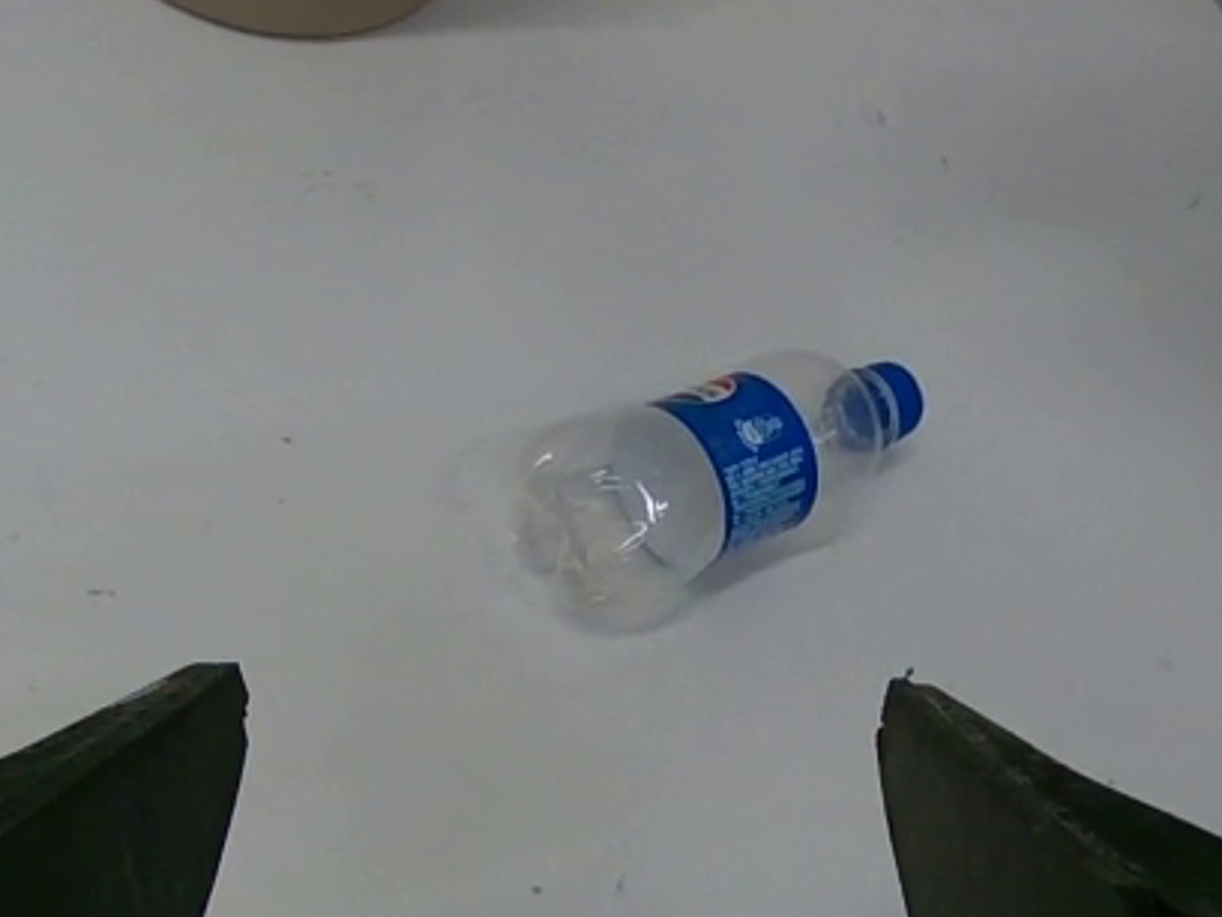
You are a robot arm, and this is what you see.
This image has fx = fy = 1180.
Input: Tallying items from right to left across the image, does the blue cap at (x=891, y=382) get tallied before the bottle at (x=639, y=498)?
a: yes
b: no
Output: a: yes
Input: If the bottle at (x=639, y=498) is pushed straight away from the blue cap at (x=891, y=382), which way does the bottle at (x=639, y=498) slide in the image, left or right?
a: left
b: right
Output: a: left
